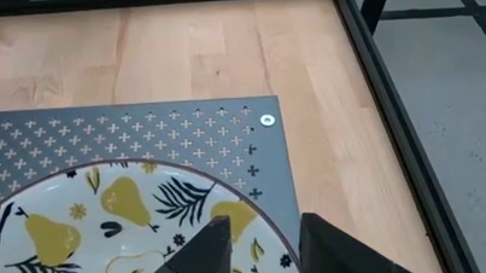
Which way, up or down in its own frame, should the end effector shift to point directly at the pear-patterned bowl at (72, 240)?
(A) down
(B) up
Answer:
A
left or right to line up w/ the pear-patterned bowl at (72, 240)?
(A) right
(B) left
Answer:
B
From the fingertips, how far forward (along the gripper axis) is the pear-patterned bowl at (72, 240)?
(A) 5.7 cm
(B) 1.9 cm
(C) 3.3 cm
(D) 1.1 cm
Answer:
C
